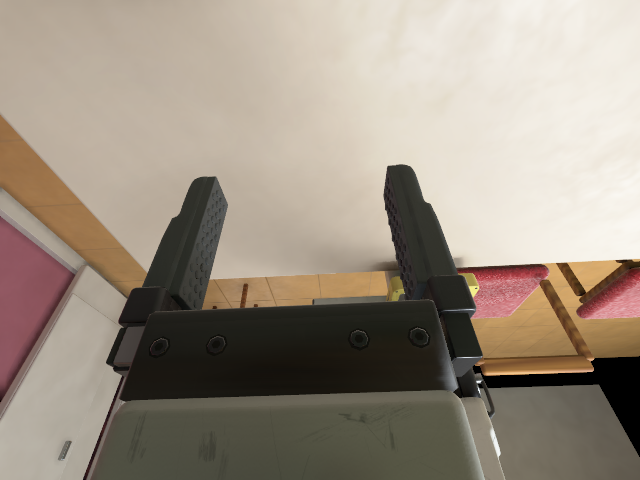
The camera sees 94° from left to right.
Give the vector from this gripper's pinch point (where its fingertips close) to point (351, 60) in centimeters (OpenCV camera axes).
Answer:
(4.0, -16.6, 18.8)

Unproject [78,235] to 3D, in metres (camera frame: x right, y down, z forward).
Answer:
(-1.582, -0.029, 1.969)

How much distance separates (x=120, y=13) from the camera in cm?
28.2

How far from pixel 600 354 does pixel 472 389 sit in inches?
202.21

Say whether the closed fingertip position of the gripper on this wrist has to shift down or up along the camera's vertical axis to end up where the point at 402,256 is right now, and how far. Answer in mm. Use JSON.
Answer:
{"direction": "down", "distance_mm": 29}

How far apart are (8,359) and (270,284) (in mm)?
1586

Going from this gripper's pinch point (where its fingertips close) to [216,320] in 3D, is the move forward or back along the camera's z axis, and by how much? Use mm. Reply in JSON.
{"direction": "back", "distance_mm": 58}

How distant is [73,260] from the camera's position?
208.1 cm

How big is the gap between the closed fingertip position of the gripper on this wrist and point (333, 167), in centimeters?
30.5

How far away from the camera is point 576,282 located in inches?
57.45

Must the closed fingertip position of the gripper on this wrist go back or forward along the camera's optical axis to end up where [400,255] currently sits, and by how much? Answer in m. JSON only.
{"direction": "back", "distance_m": 0.026}

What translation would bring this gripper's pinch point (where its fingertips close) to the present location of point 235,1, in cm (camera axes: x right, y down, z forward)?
(-7.0, -19.6, 14.8)

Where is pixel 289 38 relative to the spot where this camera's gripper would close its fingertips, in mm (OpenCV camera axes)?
(-23, -178, 172)

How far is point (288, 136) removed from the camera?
0.383 m

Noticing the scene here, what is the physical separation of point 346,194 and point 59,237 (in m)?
2.325

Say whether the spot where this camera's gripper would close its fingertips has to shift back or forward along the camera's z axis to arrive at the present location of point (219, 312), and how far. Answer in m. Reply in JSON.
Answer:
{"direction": "back", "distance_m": 0.056}

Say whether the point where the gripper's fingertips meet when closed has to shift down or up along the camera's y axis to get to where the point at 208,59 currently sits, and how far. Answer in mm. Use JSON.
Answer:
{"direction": "up", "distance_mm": 165}

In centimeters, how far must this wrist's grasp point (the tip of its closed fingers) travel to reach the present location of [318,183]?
32.1

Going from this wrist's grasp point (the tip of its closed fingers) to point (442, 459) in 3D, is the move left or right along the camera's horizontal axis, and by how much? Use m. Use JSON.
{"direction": "right", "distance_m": 0.028}

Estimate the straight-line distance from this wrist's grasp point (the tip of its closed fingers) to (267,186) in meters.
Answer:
0.331
